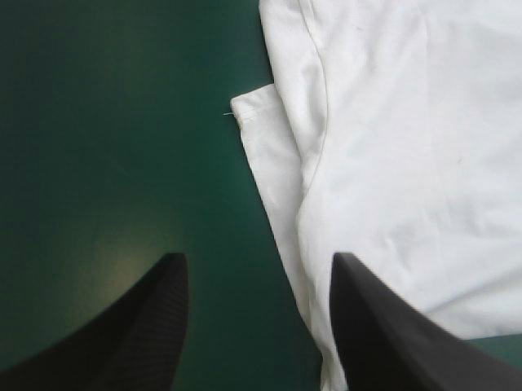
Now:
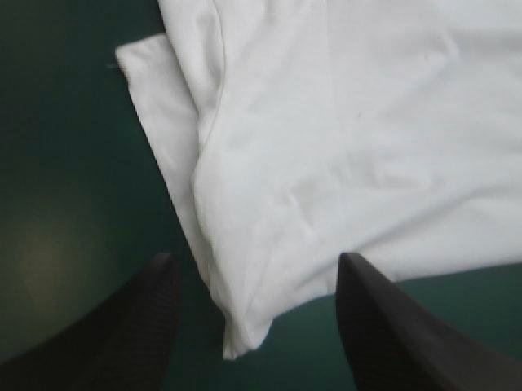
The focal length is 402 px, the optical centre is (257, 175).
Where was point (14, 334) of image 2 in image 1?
hidden
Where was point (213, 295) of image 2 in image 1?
[314, 333]
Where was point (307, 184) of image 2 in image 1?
[405, 229]
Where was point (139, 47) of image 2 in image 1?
[251, 96]
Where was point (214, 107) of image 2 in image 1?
[317, 151]
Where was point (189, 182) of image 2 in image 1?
[291, 220]
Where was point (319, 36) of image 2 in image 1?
[420, 85]
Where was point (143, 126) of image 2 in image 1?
[251, 168]
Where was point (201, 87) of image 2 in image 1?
[305, 133]
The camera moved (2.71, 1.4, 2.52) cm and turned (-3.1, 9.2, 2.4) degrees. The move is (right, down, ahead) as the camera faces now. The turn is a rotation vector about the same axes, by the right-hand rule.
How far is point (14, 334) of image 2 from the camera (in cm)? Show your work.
Same point in image 1: hidden, so can't triangulate
Estimated depth ≈ 28.5 cm
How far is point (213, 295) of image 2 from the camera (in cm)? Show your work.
Same point in image 1: (314, 333)
Lens distortion: small
Without the rotation = (314, 333) rotated by (3.1, -9.2, -2.4) degrees = (255, 306)
Disparity in x = 255 - 213 = 42 px
Pixels from centre = 255 - 257 = -2 px
Depth = (focal length · move right - pixels from centre · move ahead) / disparity = (402 · 2.71 - (-2) · 2.52) / 42 = (1089.42 - (-5.04)) / 42 = 1094.46 / 42 = 26.1 cm
